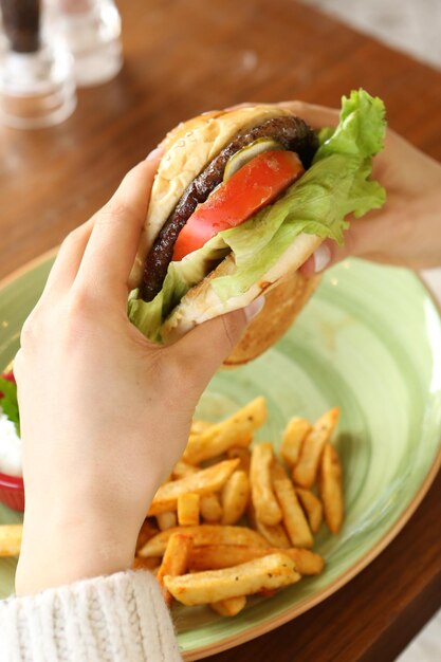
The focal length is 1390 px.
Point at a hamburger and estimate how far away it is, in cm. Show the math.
Pixel: (249, 215)
Endpoints: (139, 327), (369, 96)
Span in pixels = sqrt((369 - 139)**2 + (327 - 96)**2) = 326 px
Real span ~ 13.9 cm
Distance = focal length * real span / span in pixels = 1390 * 13.9 / 326 = 59.3 cm
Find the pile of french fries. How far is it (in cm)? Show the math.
Pixel: (243, 510)
Endpoints: (163, 588), (338, 412)
Span in pixels = sqrt((338 - 163)**2 + (588 - 412)**2) = 248 px
Real span ~ 11.0 cm
Distance = focal length * real span / span in pixels = 1390 * 11.0 / 248 = 61.7 cm
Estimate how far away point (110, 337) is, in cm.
52.5
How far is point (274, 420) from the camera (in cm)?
68.5
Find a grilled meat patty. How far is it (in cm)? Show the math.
Pixel: (210, 181)
Endpoints: (141, 287), (297, 117)
Span in pixels = sqrt((297 - 141)**2 + (287 - 117)**2) = 231 px
Real span ~ 9.9 cm
Distance = focal length * real span / span in pixels = 1390 * 9.9 / 231 = 59.6 cm
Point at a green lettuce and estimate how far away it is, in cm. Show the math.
Pixel: (286, 215)
Endpoints: (142, 331), (385, 128)
Span in pixels = sqrt((385 - 142)**2 + (331 - 128)**2) = 317 px
Real span ~ 13.5 cm
Distance = focal length * real span / span in pixels = 1390 * 13.5 / 317 = 59.2 cm
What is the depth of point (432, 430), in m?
0.623
